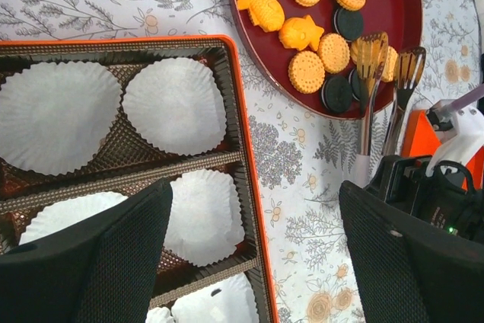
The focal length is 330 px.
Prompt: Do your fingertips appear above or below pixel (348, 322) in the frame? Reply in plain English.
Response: In the frame, the fingertips are above pixel (348, 322).

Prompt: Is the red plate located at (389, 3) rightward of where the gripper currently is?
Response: Yes.

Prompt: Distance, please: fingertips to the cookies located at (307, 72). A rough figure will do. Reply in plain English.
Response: Straight-line range from the fingertips to the cookies located at (307, 72): 26 centimetres.

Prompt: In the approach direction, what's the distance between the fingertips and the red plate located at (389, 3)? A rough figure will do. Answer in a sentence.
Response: Ignoring sideways offset, the red plate located at (389, 3) is ahead of the fingertips along the gripper's axis by 37 centimetres.

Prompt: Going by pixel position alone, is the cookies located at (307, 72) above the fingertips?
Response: Yes.

